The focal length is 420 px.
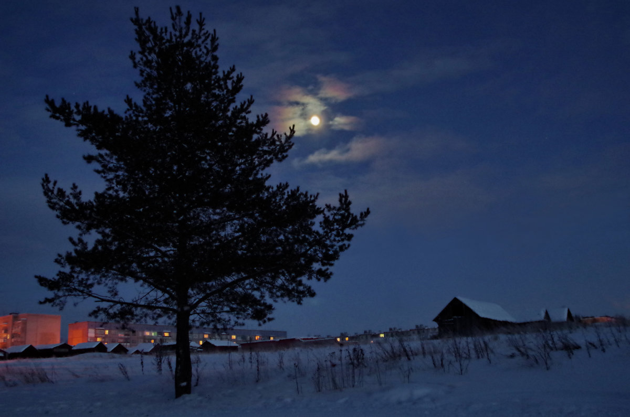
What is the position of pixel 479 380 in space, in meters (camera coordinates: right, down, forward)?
(3.37, 3.53, 8.55)

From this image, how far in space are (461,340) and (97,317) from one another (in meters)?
12.6

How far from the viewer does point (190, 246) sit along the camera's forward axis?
11875mm

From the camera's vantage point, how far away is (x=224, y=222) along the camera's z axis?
41.8 ft

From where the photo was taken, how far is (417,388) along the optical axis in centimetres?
806

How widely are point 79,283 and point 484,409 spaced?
10.7 metres

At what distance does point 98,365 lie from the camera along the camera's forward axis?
74.2ft

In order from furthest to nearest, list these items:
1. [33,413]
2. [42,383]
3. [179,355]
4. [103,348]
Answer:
[103,348], [42,383], [179,355], [33,413]

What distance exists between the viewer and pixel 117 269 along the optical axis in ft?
38.4

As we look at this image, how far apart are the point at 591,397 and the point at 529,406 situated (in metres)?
0.94

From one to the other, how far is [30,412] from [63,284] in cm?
331

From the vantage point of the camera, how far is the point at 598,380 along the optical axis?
7.25m

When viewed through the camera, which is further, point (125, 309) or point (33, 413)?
point (125, 309)

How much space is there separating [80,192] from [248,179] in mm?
4673

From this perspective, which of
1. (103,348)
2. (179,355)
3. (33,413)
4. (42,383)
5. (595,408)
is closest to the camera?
(595,408)

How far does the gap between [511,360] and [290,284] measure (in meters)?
6.24

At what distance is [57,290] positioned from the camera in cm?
1157

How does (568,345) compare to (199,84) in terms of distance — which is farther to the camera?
(199,84)

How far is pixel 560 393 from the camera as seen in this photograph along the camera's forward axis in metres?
6.71

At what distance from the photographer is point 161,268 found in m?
12.1

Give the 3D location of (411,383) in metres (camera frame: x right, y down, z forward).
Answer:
(2.05, 3.71, 8.84)

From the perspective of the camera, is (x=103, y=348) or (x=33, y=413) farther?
(x=103, y=348)

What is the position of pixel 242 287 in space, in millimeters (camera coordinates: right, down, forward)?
(-2241, 2461, 12922)
